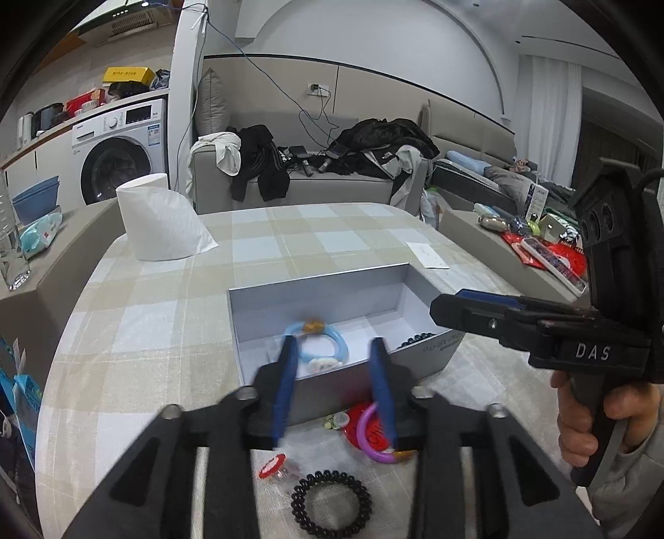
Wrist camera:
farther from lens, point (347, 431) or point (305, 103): point (305, 103)
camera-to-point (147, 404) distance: 155 mm
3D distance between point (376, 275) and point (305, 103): 1848 mm
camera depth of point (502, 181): 1498 mm
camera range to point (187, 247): 342 mm
